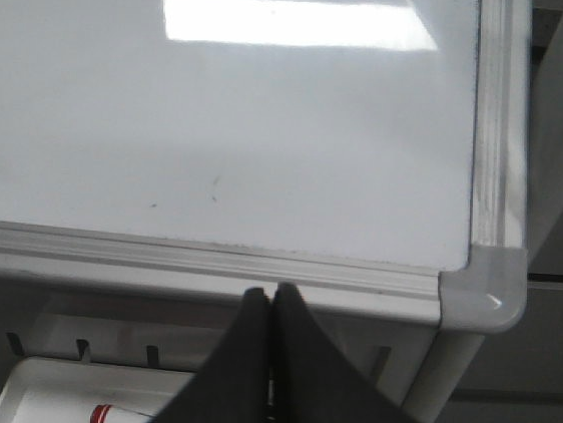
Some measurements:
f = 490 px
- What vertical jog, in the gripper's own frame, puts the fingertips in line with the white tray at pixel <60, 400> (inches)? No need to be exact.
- down 6 inches
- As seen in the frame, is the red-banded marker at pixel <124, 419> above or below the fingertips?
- below
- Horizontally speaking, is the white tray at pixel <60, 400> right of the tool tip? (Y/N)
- N
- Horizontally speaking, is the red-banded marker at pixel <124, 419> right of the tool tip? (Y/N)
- N
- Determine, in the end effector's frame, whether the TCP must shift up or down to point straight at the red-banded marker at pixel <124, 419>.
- down
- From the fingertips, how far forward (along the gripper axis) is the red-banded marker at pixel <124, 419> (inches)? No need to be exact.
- 5 inches
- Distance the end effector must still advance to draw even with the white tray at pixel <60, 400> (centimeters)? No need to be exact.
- 13 centimeters
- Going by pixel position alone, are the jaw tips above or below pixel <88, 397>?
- above
